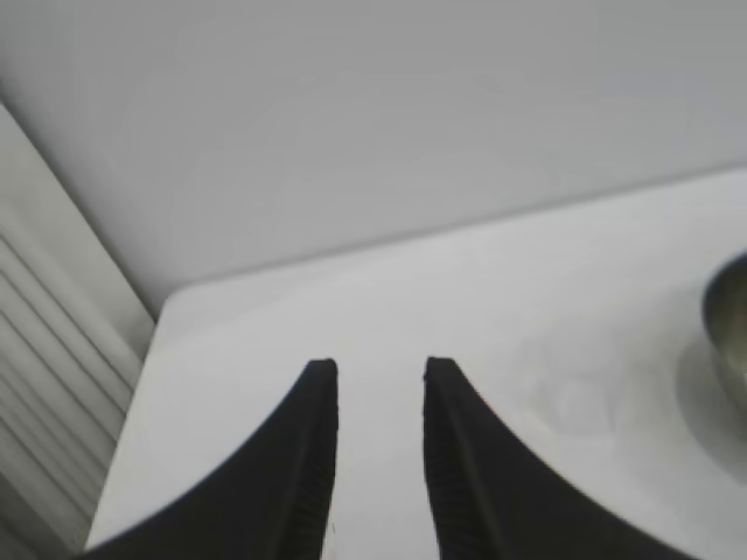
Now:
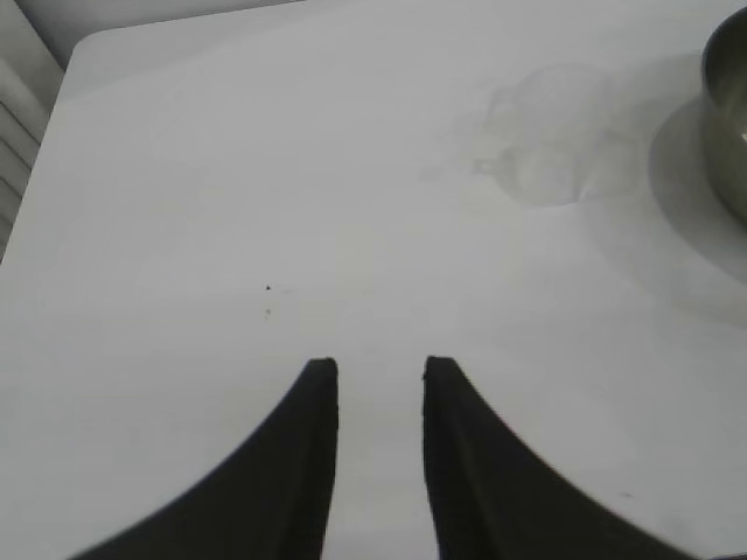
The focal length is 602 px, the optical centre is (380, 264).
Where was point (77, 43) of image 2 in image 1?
[168, 297]
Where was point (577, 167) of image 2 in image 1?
[608, 396]
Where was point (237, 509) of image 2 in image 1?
on the gripper
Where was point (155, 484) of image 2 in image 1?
out of view
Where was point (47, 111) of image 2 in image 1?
[140, 358]
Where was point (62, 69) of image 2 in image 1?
[154, 321]
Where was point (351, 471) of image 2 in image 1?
out of view
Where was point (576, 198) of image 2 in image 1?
[611, 428]
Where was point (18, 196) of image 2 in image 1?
[112, 441]
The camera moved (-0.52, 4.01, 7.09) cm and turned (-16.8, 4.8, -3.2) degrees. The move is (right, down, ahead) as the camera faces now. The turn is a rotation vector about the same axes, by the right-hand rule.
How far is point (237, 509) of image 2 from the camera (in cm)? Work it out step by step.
Match in image 1: it moves with the camera, so can't triangulate
Depth by eye ≈ 7.0 cm
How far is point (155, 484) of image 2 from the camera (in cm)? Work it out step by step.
Match in image 1: out of view, so can't triangulate
Depth by eye ≈ 35.9 cm
